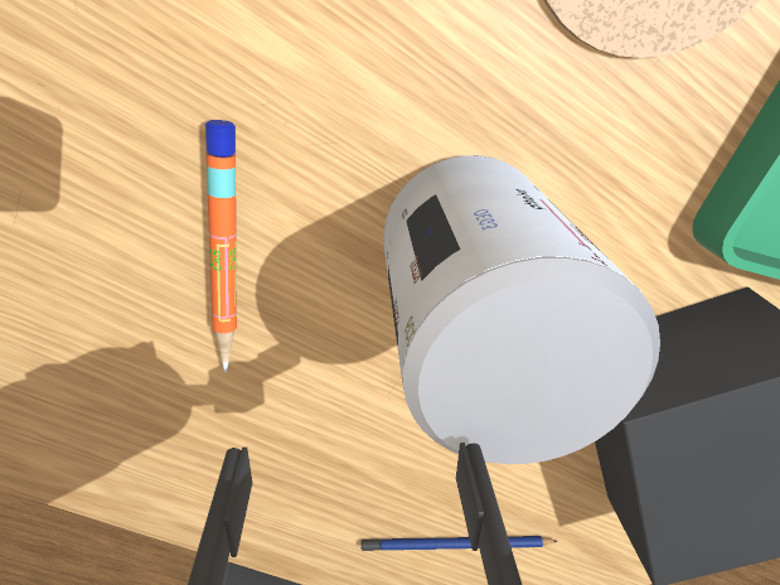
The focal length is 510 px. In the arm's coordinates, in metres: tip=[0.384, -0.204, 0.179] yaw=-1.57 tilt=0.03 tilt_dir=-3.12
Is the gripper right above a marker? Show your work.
Marker: at (222, 231)
Going straight down, the gripper lands at: (353, 283)
Error right in the picture ≈ -0.056 m
Error up in the picture ≈ 0.032 m
Picture right, in the arm's axes = (cos(yaw), sin(yaw)) = (cos(-1.57), sin(-1.57)) = (0.001, -1.000)
Picture up, in the arm's axes = (-sin(yaw), cos(yaw)) = (1.000, 0.001)
Move = error right × picture right + error up × picture up = -0.056 × (0.001, -1.000) + 0.032 × (1.000, 0.001) = (0.032, 0.056) m
Target = tip + move = (0.384, -0.204) + (0.032, 0.056) = (0.416, -0.148) m
Length of the move = √(0.032² + 0.056²) = 0.064 m
Lined up (within 0.02 m)? 0.064 ≥ 0.02, so no
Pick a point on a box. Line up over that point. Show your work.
Box: at (722, 443)
Going straight down, the gripper lands at: (353, 283)
Error right in the picture ≈ 0.165 m
Error up in the picture ≈ -0.049 m
Picture right, in the arm's axes = (cos(yaw), sin(yaw)) = (cos(-1.57), sin(-1.57)) = (0.001, -1.000)
Picture up, in the arm's axes = (-sin(yaw), cos(yaw)) = (1.000, 0.001)
Move = error right × picture right + error up × picture up = 0.165 × (0.001, -1.000) + (-0.049) × (1.000, 0.001) = (-0.049, -0.165) m
Target = tip + move = (0.384, -0.204) + (-0.049, -0.165) = (0.335, -0.369) m
Length of the move = √((-0.049)² + (-0.165)²) = 0.172 m
Lined up already (within 0.02 m)? 0.172 ≥ 0.02, so no
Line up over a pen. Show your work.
Pen: at (445, 542)
Going straight down, the gripper lands at: (353, 283)
Error right in the picture ≈ 0.062 m
Error up in the picture ≈ -0.198 m
Picture right, in the arm's axes = (cos(yaw), sin(yaw)) = (cos(-1.57), sin(-1.57)) = (0.001, -1.000)
Picture up, in the arm's axes = (-sin(yaw), cos(yaw)) = (1.000, 0.001)
Move = error right × picture right + error up × picture up = 0.062 × (0.001, -1.000) + (-0.198) × (1.000, 0.001) = (-0.198, -0.062) m
Target = tip + move = (0.384, -0.204) + (-0.198, -0.062) = (0.186, -0.266) m
Length of the move = √((-0.198)² + (-0.062)²) = 0.207 m
Lined up already (within 0.02 m)? 0.207 ≥ 0.02, so no
